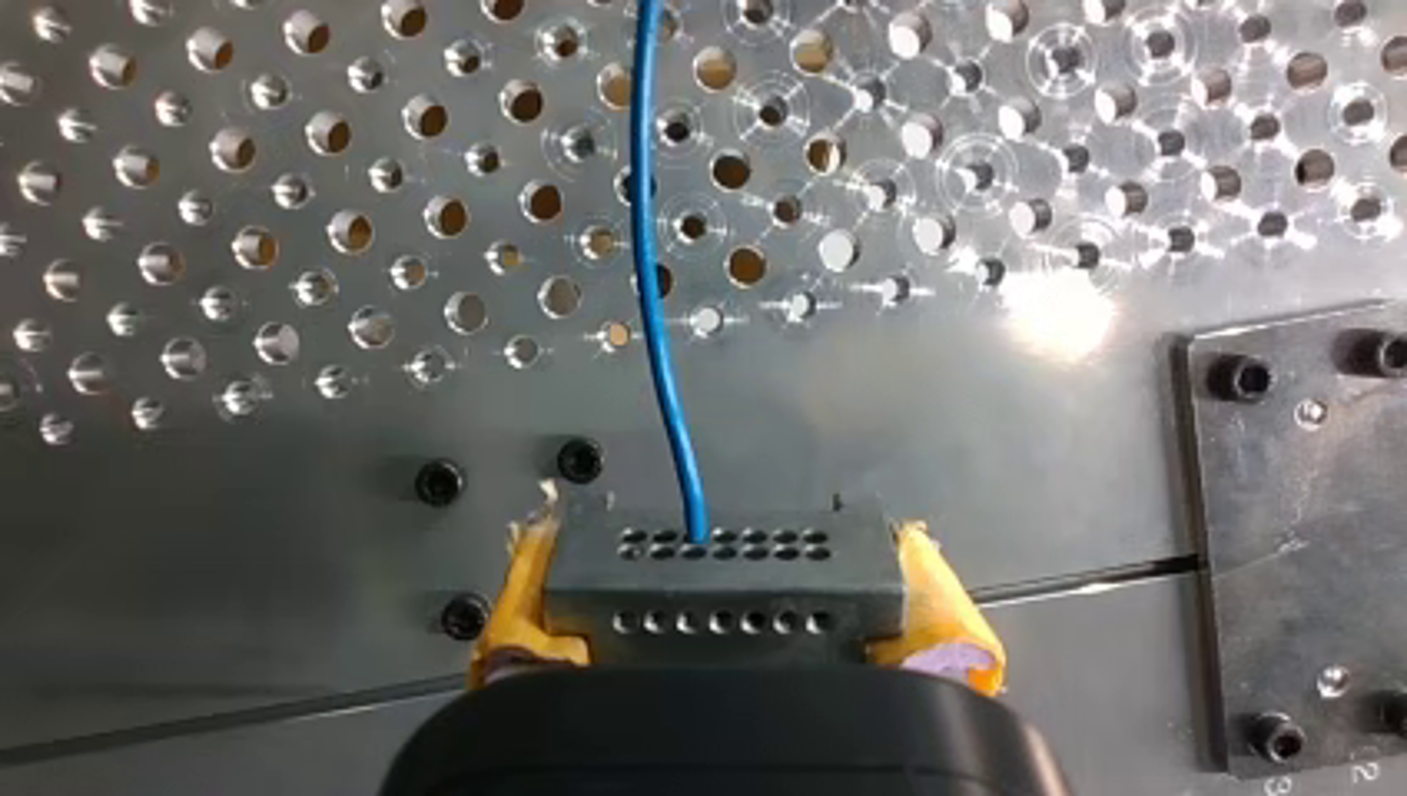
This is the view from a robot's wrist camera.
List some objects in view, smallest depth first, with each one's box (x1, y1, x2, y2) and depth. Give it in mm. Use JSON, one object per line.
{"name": "black bolt", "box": [1208, 355, 1274, 405], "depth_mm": 209}
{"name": "gray metal plate", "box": [0, 0, 1407, 743], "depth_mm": 209}
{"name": "black bolt", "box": [415, 458, 465, 507], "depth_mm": 214}
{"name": "gray metal plate", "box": [1185, 305, 1407, 776], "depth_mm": 214}
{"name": "black bolt", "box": [557, 438, 604, 484], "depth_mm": 214}
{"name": "black bolt", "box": [441, 594, 491, 640], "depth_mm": 217}
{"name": "black bolt", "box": [1251, 713, 1307, 763], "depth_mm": 218}

